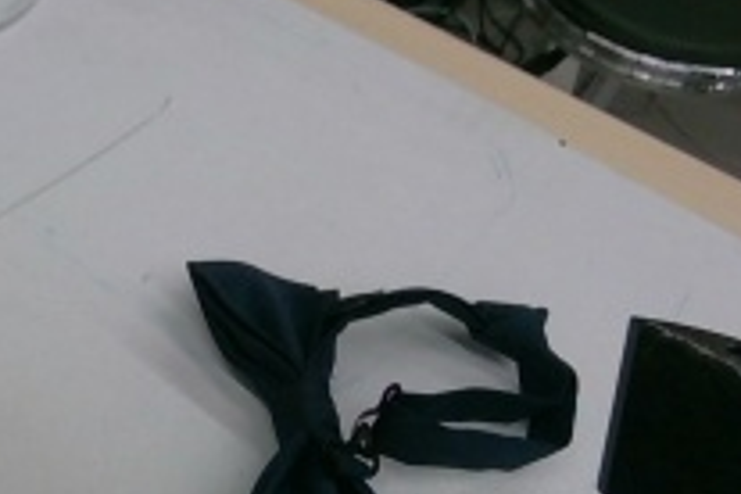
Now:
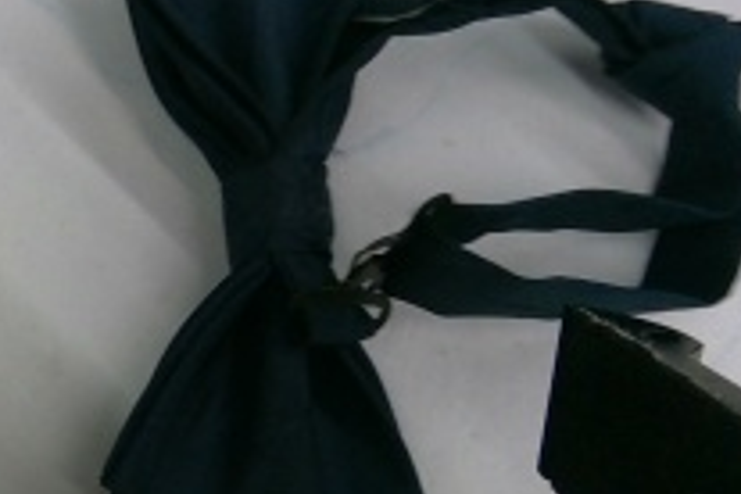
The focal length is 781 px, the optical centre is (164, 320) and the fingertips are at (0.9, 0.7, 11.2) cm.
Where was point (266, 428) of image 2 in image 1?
out of view
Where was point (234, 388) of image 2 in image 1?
out of view
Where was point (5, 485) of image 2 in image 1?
out of view
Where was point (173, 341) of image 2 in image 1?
[256, 486]
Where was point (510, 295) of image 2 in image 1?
[451, 446]
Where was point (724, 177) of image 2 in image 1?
[552, 384]
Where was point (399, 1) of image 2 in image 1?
[352, 301]
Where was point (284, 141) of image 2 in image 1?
[305, 372]
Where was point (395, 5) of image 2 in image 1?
[350, 302]
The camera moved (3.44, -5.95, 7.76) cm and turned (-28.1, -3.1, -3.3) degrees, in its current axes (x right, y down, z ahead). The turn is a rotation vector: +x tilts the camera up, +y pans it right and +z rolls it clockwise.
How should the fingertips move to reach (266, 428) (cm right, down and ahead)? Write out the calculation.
In image 1: out of view, so can't triangulate
Estimated depth ≈ 11.8 cm
Right of the camera = (x - centre x) * depth / focal length = (266 - 164) * 11.8 / 781 = 1.5 cm
Down from the camera = (y - centre y) * depth / focal length = (428 - 320) * 11.8 / 781 = 1.6 cm
From the fingertips = (right, down, depth) - fingertips = (1.5, 1.6, 11.8) - (0.9, 0.7, 11.2) = (0.6, 0.9, 0.6) cm
Is that point where the fingertips would close? maybe
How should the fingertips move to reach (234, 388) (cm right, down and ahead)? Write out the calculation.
In image 1: out of view, so can't triangulate
Estimated depth ≈ 12.1 cm
Right of the camera = (x - centre x) * depth / focal length = (234 - 164) * 12.1 / 781 = 1.1 cm
Down from the camera = (y - centre y) * depth / focal length = (388 - 320) * 12.1 / 781 = 1.1 cm
From the fingertips = (right, down, depth) - fingertips = (1.1, 1.1, 12.1) - (0.9, 0.7, 11.2) = (0.2, 0.4, 0.9) cm
Is that point where the fingertips would close? maybe
